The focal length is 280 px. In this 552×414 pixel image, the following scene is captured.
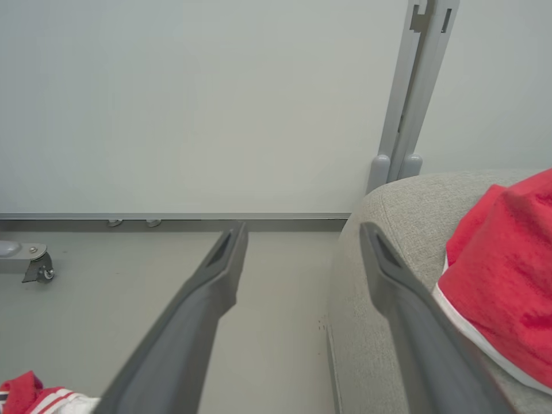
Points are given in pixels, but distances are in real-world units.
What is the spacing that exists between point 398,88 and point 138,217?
2.046 ft

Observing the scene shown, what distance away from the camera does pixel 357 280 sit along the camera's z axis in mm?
297

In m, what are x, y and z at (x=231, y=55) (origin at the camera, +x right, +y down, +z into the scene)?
(-0.073, -0.250, 0.500)

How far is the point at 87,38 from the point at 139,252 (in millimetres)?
469

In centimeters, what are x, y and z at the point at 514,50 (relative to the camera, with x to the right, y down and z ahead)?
(39.5, -26.0, 46.2)

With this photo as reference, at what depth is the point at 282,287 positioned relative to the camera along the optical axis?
0.641m

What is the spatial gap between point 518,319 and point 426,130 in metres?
0.469

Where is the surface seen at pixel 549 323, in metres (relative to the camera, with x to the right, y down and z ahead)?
(0.153, 0.065, 0.144)

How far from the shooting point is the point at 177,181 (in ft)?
2.116

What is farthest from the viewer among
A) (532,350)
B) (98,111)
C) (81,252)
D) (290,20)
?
(81,252)

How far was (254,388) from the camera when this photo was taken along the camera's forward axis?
457 mm

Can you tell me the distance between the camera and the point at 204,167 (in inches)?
24.43

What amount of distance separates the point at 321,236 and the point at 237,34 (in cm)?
50.2

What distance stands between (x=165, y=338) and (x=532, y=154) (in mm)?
741

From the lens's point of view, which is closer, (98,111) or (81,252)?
(98,111)

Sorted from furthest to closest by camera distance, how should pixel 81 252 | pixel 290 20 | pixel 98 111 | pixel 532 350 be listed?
pixel 81 252 → pixel 98 111 → pixel 290 20 → pixel 532 350

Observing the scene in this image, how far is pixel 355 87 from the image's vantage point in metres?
0.517

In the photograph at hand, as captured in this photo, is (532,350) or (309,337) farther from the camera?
(309,337)

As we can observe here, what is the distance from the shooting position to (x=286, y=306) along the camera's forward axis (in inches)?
23.53

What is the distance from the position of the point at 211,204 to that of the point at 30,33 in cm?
41.6

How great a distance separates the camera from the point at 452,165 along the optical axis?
0.581 meters

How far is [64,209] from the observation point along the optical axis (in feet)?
2.282

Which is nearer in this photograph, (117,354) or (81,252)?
(117,354)
